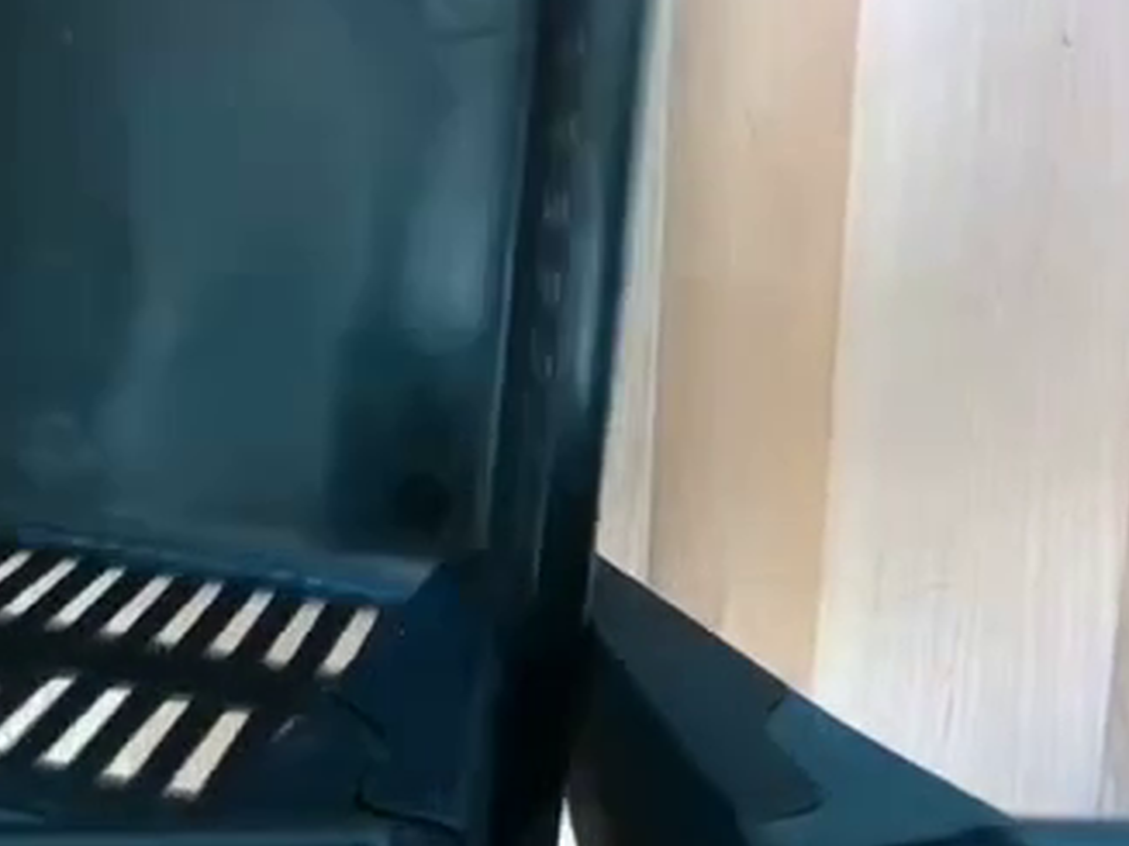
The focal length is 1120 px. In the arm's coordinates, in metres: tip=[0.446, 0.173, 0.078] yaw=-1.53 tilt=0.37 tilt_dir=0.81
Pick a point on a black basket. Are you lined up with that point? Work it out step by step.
Black basket: at (98, 295)
Where the gripper would land: (603, 480)
Offset right in the image ≈ -0.083 m
Offset up in the image ≈ 0.031 m
Image right, in the arm's axes = (cos(yaw), sin(yaw)) = (cos(-1.53), sin(-1.53)) = (0.041, -0.999)
Image up, in the arm's axes = (-sin(yaw), cos(yaw)) = (0.999, 0.041)
Move = offset right × image right + offset up × image up = -0.083 × (0.041, -0.999) + 0.031 × (0.999, 0.041) = (0.028, 0.084) m
Target = tip + move = (0.446, 0.173) + (0.028, 0.084) = (0.474, 0.257) m
Length of the move = √(0.028² + 0.084²) = 0.089 m
Lined up (within 0.02 m)? 0.089 ≥ 0.02, so no
